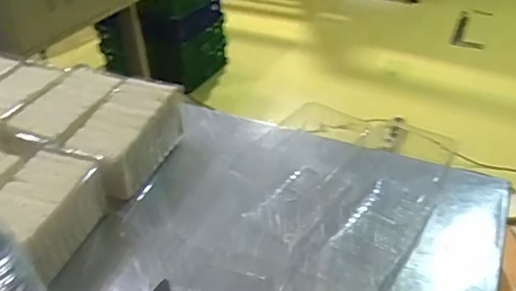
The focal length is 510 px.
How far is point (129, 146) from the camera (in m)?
0.77
